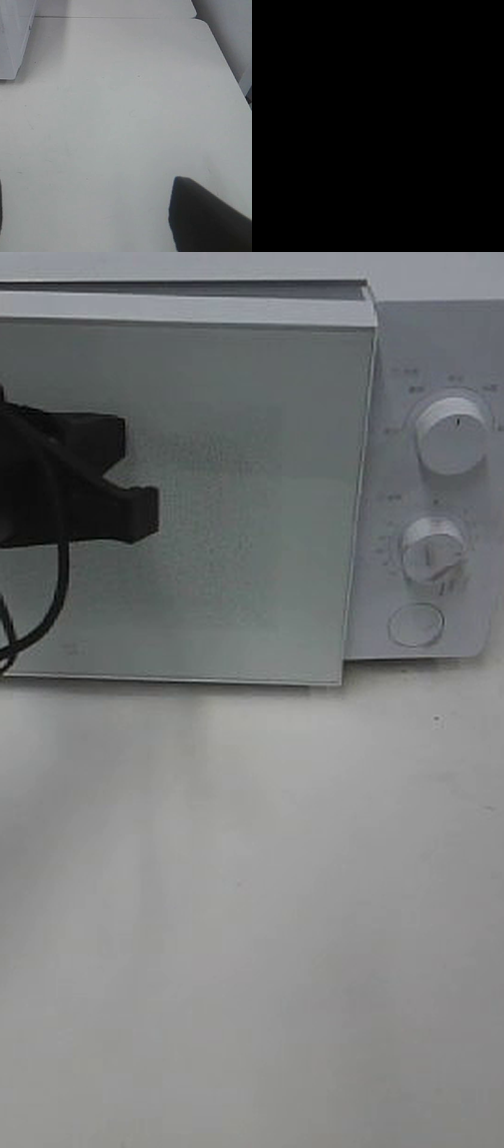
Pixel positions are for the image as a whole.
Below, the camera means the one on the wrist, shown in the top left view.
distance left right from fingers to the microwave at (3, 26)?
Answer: Should be 4.6 inches to the left.
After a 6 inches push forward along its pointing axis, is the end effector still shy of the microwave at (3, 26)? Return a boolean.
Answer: true
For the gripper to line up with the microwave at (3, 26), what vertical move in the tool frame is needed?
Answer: Target offset 1.8 inches up.
